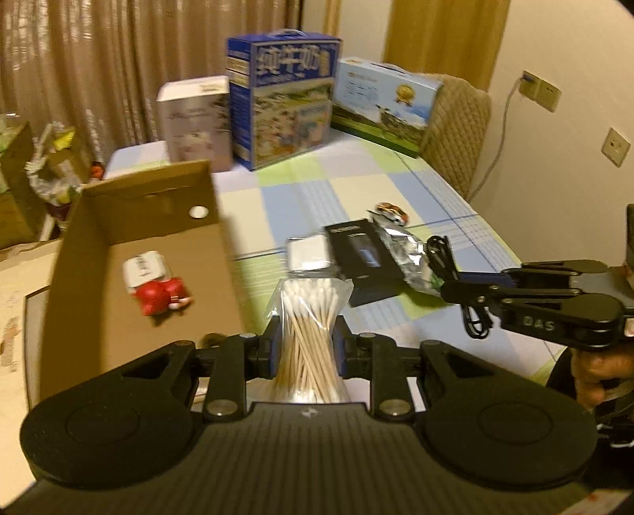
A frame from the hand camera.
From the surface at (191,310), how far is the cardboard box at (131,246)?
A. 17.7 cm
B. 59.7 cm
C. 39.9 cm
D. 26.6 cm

A

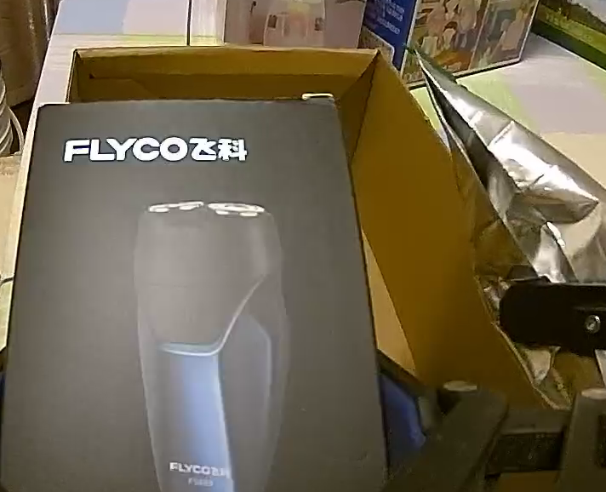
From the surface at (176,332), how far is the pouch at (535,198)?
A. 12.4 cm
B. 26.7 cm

A

